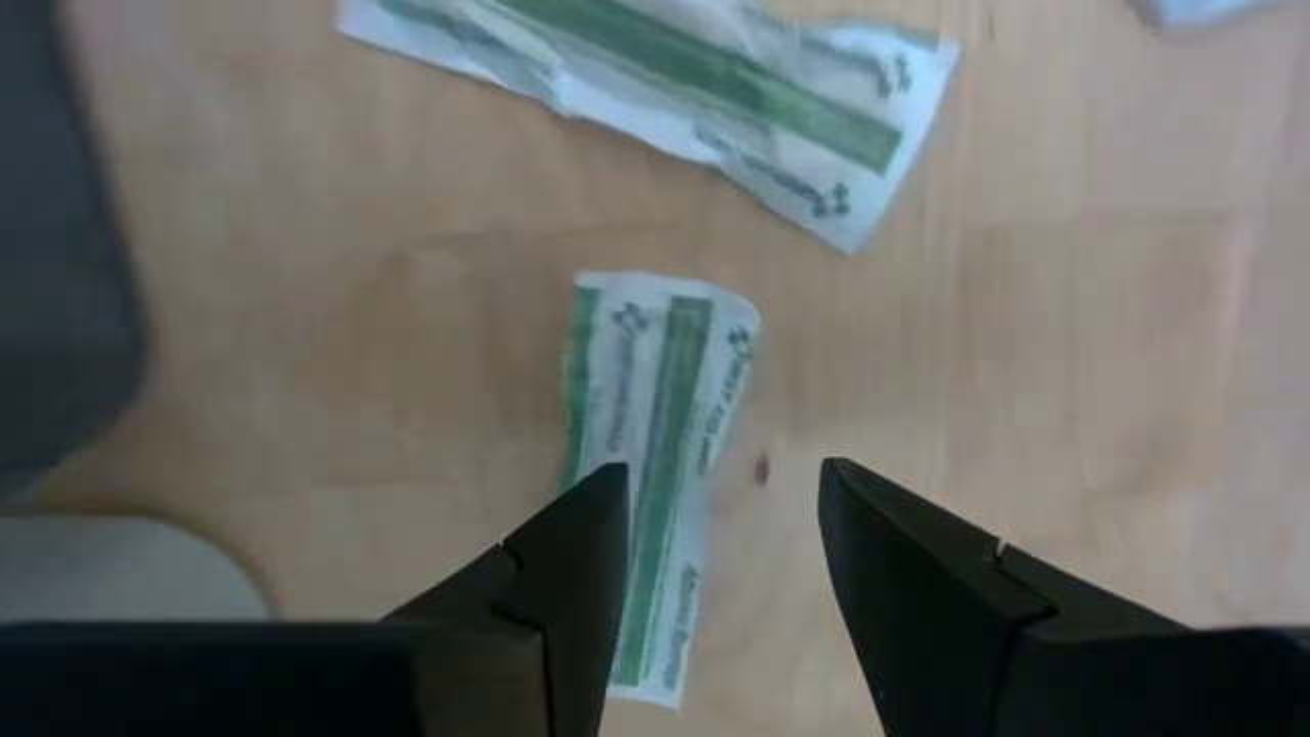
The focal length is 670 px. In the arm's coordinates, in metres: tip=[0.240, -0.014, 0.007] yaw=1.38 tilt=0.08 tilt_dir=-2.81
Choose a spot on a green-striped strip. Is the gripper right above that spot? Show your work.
Green-striped strip: pixel (688, 310)
Spot straight below the gripper: (717, 459)
Offset right in the picture ≈ -0.006 m
Offset up in the picture ≈ 0.027 m
Picture right, in the arm's axes = (cos(yaw), sin(yaw)) = (cos(1.38), sin(1.38)) = (0.190, 0.982)
Picture up, in the arm's axes = (-sin(yaw), cos(yaw)) = (-0.982, 0.190)
Move = offset right · picture right + offset up · picture up = -0.006 · (0.190, 0.982) + 0.027 · (-0.982, 0.190) = (-0.028, -0.001) m
Goal = tip + move = (0.240, -0.014) + (-0.028, -0.001) = (0.212, -0.015) m
Length of the move = √((-0.028)² + (-0.001)²) = 0.028 m
Lined up (within 0.02 m)? 0.028 ≥ 0.02, so no
